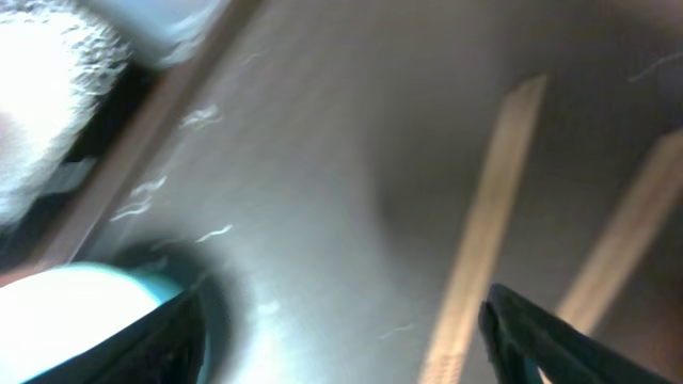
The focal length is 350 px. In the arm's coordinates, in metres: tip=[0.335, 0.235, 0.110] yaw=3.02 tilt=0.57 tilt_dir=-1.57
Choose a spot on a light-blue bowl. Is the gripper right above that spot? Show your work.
Light-blue bowl: pixel (74, 319)
Where the gripper would land: (352, 275)
Offset right in the image ~ -0.155 m
Offset up in the image ~ -0.025 m
Image right, in the arm's axes = (cos(yaw), sin(yaw)) = (cos(3.02), sin(3.02)) = (-0.993, 0.121)
Image up, in the arm's axes = (-sin(yaw), cos(yaw)) = (-0.121, -0.993)
Move = offset right * image right + offset up * image up = -0.155 * (-0.993, 0.121) + (-0.025) * (-0.121, -0.993) = (0.157, 0.006) m
Target = tip + move = (0.335, 0.235) + (0.157, 0.006) = (0.492, 0.241) m
Distance to move = sqrt(0.157**2 + 0.006**2) = 0.157 m
Lined up (within 0.02 m)? 0.157 >= 0.02, so no
